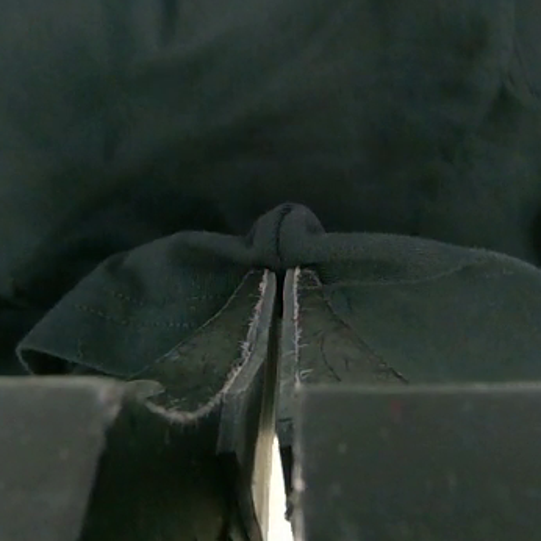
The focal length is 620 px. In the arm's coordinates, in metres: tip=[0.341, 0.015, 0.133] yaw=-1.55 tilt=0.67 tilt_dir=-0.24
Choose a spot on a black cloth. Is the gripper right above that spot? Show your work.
Black cloth: pixel (96, 63)
Spot straight below the gripper: (243, 183)
Gap right in the image ≈ -0.052 m
Gap up in the image ≈ 0.048 m
Image right, in the arm's axes = (cos(yaw), sin(yaw)) = (cos(-1.55), sin(-1.55)) = (0.021, -1.000)
Image up, in the arm's axes = (-sin(yaw), cos(yaw)) = (1.000, 0.021)
Move = gap right × image right + gap up × image up = -0.052 × (0.021, -1.000) + 0.048 × (1.000, 0.021) = (0.047, 0.053) m
New position = tip + move = (0.341, 0.015) + (0.047, 0.053) = (0.388, 0.068) m
Distance to move = √(0.047² + 0.053²) = 0.071 m
Lined up (within 0.02 m)? 0.071 ≥ 0.02, so no
